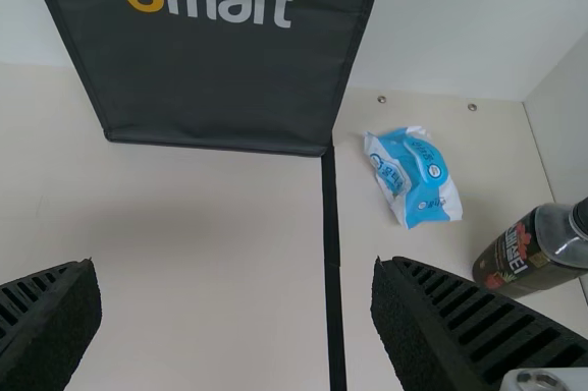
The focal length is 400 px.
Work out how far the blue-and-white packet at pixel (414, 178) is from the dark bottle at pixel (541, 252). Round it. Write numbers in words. fifteen centimetres
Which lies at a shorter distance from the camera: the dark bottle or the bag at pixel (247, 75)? the dark bottle
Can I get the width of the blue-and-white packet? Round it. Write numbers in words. eight centimetres
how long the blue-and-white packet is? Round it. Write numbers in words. thirteen centimetres
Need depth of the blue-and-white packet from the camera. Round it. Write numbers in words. forty-six centimetres
